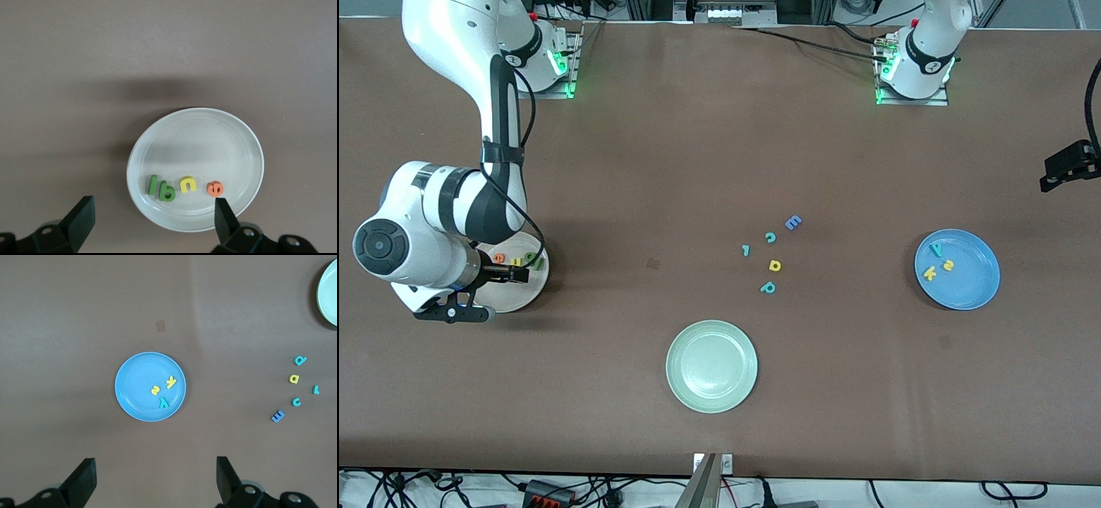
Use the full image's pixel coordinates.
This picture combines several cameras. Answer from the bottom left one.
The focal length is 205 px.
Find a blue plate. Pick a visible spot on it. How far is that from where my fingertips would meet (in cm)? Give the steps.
Where the fingertips would meet: at (157, 461), depth: about 16.4 cm
Blue plate: at (134, 384), depth: about 58.7 cm
Forward = object depth - fingertip depth = 58.7 - 16.4 = 42.3 cm
Right of the fingertips: about -9.2 cm
Down from the fingertips: about -6.1 cm
Total distance = sqrt(forward^2 + right^2 + down^2) = sqrt(42.3^2 + (-9.2)^2 + (-6.1)^2) = 43.7 cm
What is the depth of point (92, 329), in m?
0.566
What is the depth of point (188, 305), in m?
0.563
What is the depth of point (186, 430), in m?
0.618
